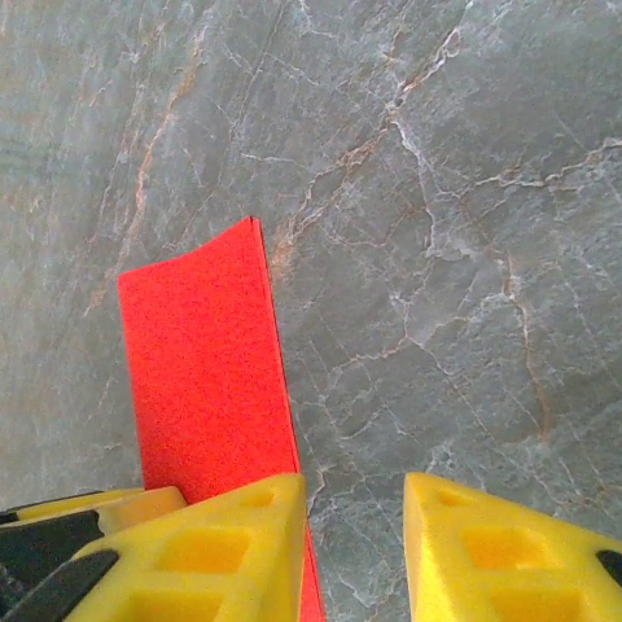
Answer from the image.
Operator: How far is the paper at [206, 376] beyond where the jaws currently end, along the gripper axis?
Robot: 11 centimeters
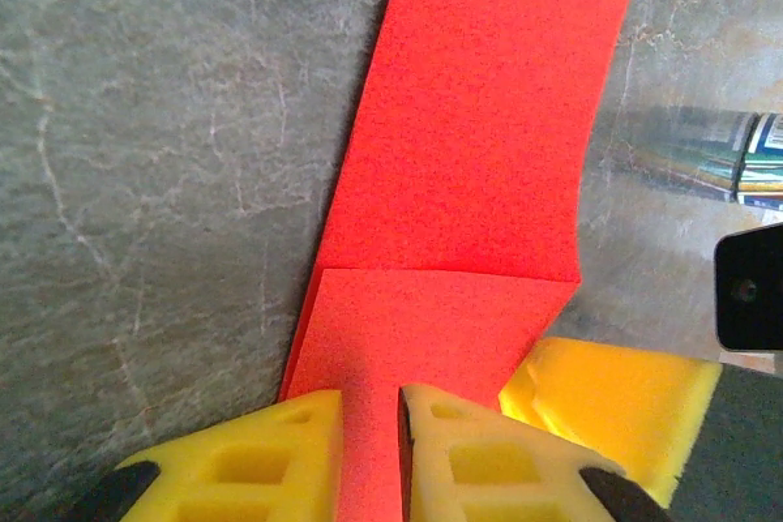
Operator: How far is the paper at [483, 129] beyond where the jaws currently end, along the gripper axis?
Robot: 4 centimeters
